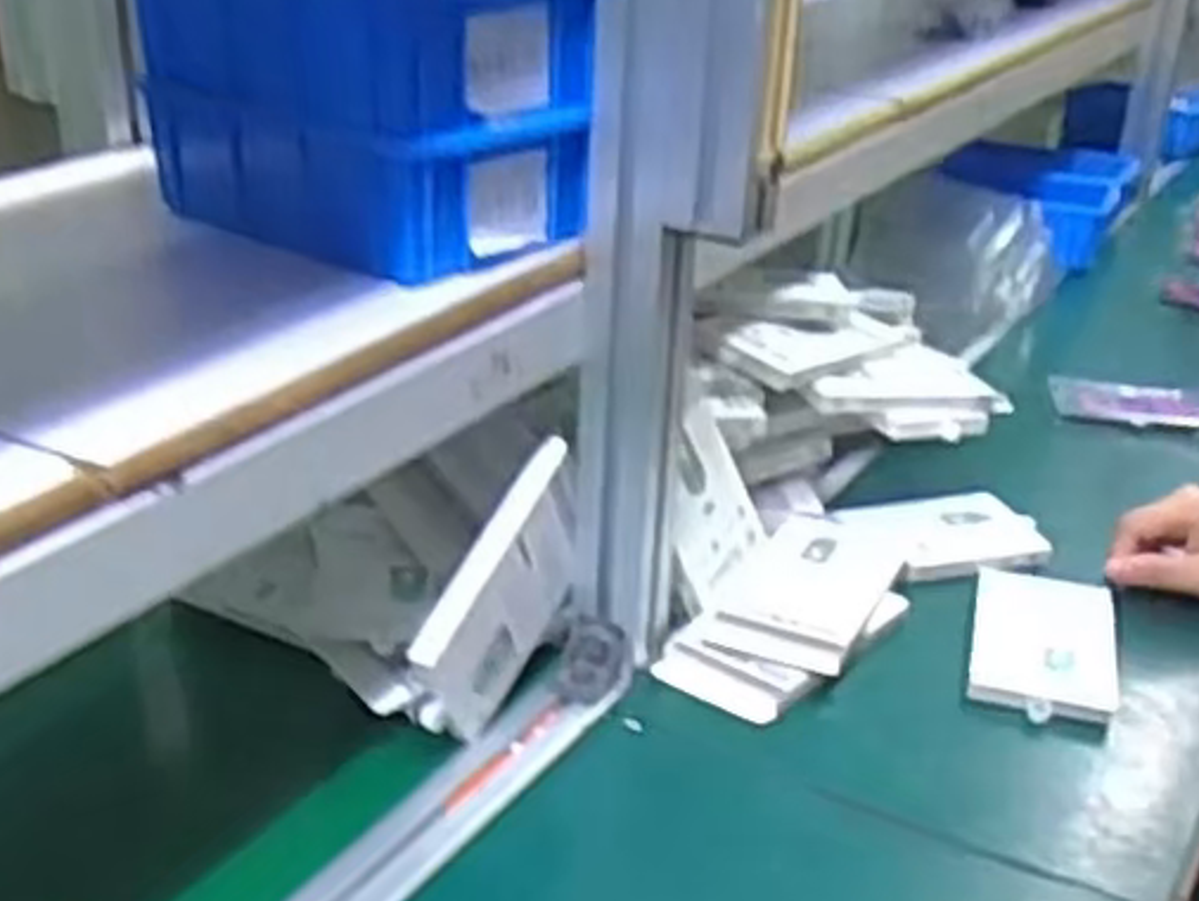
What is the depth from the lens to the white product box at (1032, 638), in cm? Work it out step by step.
Edges: (1041, 575), (1041, 723)
Actual size parallel to the image plane: about 8.5 cm
Apparent size = 723 - 575 = 148 px
Focal length: about 1460 px
Distance = focal length * actual size / apparent size = 1460 * 8.5 / 148 = 83.9 cm
